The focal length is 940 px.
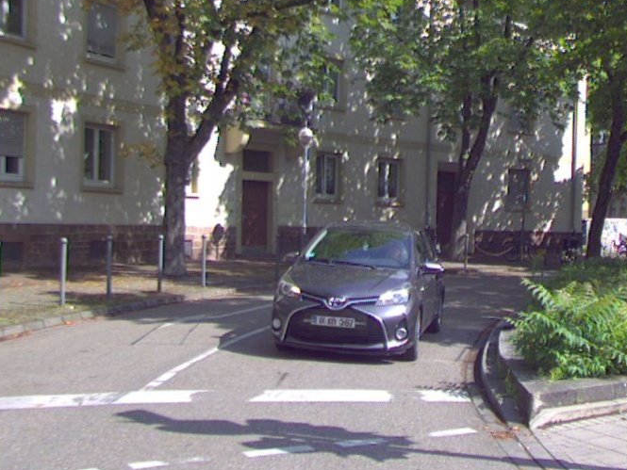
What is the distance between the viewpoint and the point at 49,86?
22.2m

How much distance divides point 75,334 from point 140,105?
13.8 metres

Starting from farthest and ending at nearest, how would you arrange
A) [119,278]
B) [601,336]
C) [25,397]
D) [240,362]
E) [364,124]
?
[364,124] → [119,278] → [240,362] → [601,336] → [25,397]

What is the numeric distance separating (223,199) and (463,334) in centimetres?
1615

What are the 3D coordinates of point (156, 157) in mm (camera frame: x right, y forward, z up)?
(-4114, 25385, 1974)

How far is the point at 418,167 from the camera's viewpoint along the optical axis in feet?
111

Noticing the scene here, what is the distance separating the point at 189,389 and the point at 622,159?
32.4 m

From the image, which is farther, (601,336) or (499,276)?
(499,276)

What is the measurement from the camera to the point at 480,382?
893cm

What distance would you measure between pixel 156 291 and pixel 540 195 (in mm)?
23809

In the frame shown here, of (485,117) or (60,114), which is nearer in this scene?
(60,114)

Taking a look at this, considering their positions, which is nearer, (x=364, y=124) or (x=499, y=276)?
(x=499, y=276)

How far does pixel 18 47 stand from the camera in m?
21.3

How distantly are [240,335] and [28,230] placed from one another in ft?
37.9

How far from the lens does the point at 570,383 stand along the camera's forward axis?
7.52 meters

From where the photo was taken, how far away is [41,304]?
1417 centimetres

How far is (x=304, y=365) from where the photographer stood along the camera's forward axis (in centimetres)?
944

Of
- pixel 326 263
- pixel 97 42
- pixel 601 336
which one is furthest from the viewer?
pixel 97 42

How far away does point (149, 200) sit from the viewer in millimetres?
25284

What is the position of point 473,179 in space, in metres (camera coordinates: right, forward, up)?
(6.22, 35.71, 2.06)

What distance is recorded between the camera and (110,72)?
24.0 metres

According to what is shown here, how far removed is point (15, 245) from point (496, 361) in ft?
48.1

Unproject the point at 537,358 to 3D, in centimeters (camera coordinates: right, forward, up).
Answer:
(211, 861, -112)
